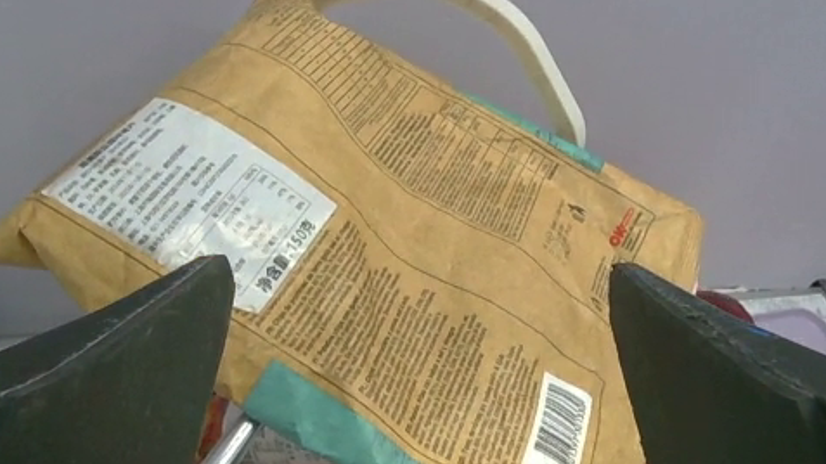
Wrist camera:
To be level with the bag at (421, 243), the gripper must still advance 0.089m.
